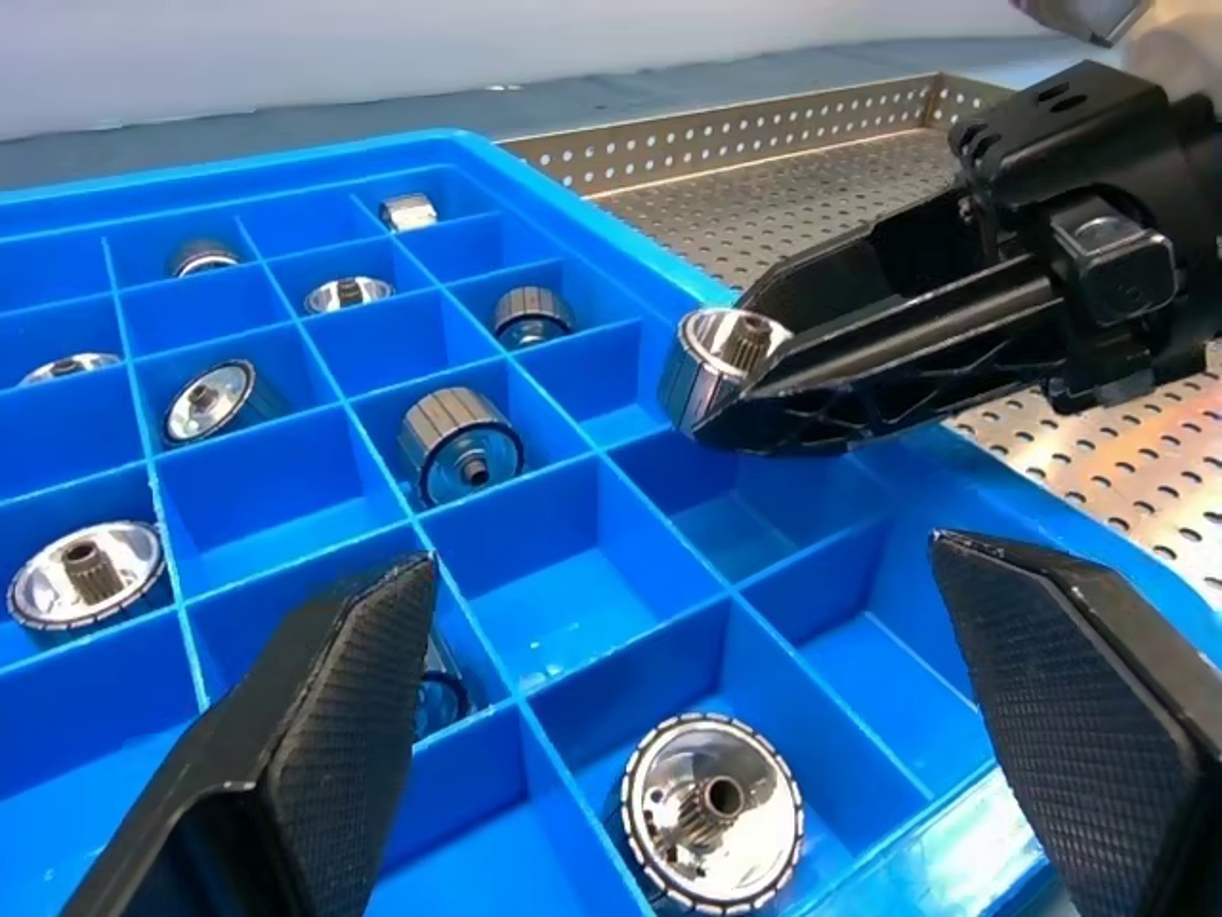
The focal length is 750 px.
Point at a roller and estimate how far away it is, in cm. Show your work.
Pixel: (711, 824)
Endpoints: (634, 753), (789, 874)
Apparent size = √((789 - 634)² + (874 - 753)²) = 197 px
Actual size ≈ 3.5 cm
Distance = focal length × actual size / apparent size = 750 × 3.5 / 197 = 13.3 cm
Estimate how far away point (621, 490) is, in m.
0.19
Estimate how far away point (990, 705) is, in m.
0.09
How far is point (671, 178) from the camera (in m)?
0.49
